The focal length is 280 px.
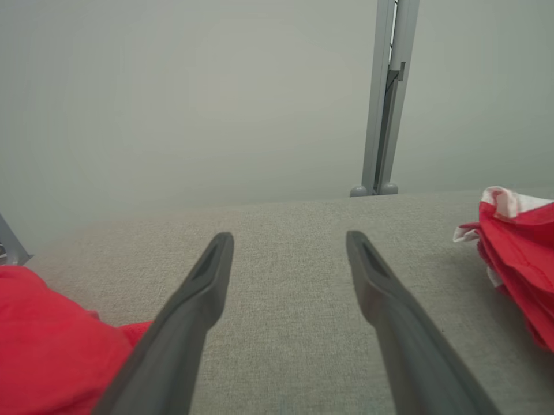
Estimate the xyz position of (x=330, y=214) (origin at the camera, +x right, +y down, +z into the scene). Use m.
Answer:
(0.069, 0.009, 0.355)

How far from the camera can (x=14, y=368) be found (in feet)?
0.532

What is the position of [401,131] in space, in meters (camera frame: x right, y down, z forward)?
(0.275, -0.169, 0.617)

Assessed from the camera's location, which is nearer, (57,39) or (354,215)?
(354,215)

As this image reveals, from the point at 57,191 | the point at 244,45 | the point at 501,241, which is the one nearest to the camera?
the point at 501,241

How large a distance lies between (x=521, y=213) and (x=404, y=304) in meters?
0.190

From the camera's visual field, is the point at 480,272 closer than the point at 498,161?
Yes

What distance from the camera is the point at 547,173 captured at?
25.05 inches

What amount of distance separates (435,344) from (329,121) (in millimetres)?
590

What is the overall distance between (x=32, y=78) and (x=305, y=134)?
21.98 inches

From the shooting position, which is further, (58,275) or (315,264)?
(58,275)

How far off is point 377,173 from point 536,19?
1.343 feet

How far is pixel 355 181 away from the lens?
0.674m

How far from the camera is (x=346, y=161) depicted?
64.8 centimetres

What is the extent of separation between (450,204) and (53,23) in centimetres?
73.5

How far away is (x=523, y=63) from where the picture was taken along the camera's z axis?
0.526 meters

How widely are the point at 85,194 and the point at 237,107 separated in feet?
1.446

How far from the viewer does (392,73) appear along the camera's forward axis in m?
0.563

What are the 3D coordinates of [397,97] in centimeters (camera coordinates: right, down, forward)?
(25.2, -22.9, 58.2)

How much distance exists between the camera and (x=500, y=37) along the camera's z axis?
51.0 cm

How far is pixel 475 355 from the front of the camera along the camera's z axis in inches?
6.78

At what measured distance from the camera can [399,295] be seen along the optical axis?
0.242ft

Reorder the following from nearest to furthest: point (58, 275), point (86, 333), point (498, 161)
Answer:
point (86, 333) → point (58, 275) → point (498, 161)
